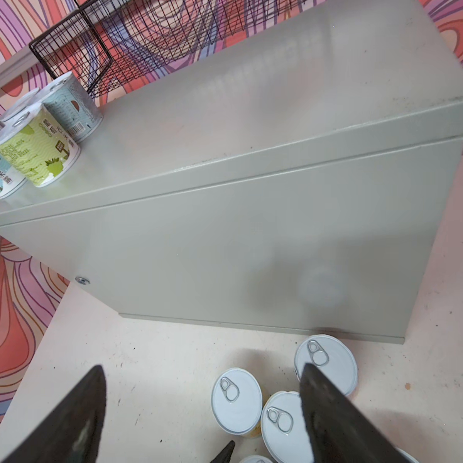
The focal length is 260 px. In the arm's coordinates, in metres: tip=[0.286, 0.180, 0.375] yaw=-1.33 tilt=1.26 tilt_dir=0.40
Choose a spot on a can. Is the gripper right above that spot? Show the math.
Can: pixel (322, 351)
Going straight down, the gripper lands at: (318, 460)
Error right in the picture ≈ 0.044 m
Error up in the picture ≈ 0.100 m
Picture right, in the arm's axes = (cos(yaw), sin(yaw)) = (cos(-1.33), sin(-1.33)) = (0.238, -0.971)
Picture up, in the arm's axes = (-sin(yaw), cos(yaw)) = (0.971, 0.238)
Move = error right * picture right + error up * picture up = 0.044 * (0.238, -0.971) + 0.100 * (0.971, 0.238) = (0.108, -0.019) m
New position = tip + move = (0.286, 0.180) + (0.108, -0.019) = (0.394, 0.161) m
Length of the move = sqrt(0.108^2 + (-0.019)^2) = 0.110 m
Lined up (within 0.02 m)? 0.110 >= 0.02, so no
